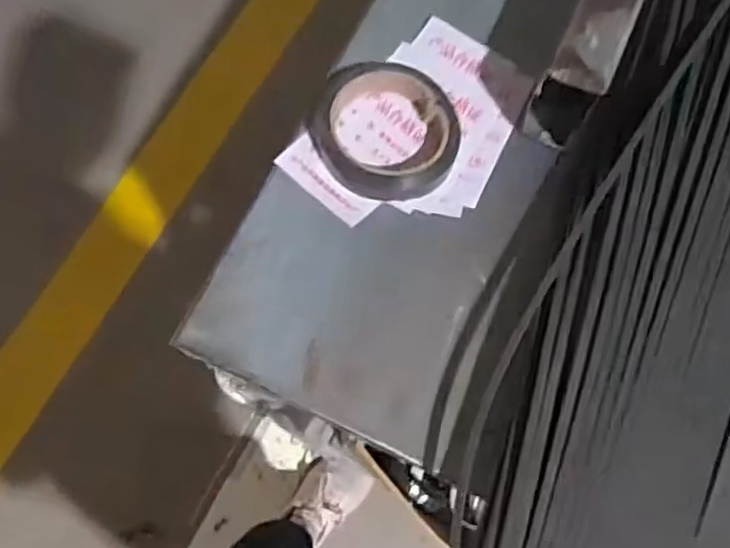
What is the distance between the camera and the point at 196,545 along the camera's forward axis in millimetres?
1230

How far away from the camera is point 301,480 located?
4.051ft

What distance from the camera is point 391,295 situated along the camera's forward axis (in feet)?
1.456

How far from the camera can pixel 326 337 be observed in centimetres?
43.4

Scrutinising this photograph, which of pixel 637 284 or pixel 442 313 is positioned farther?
pixel 442 313

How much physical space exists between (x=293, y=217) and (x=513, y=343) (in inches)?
6.61

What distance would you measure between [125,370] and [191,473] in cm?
24.7

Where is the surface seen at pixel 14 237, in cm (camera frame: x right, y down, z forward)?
(-78.7, -8.2, 149.9)

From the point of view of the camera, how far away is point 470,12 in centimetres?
54.9

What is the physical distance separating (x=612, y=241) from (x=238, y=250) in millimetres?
240

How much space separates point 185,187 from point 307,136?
1.041m

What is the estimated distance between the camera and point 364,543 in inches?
43.78

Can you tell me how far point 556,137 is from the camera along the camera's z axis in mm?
481

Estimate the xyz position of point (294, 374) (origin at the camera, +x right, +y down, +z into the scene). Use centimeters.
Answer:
(-4.5, 6.4, 42.6)

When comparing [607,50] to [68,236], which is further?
[68,236]

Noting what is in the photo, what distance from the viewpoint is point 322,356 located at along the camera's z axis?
0.430 m

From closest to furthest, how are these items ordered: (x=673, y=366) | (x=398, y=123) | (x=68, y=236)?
(x=673, y=366), (x=398, y=123), (x=68, y=236)

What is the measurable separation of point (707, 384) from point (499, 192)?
18.2 cm

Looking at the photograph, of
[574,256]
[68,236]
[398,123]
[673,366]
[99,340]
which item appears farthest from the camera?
[68,236]

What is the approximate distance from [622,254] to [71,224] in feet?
4.911

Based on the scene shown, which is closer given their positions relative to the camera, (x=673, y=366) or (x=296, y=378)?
(x=673, y=366)

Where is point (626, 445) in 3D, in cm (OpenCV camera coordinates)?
(14.2, 9.3, 36.3)

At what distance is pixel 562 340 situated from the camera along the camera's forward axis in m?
0.390
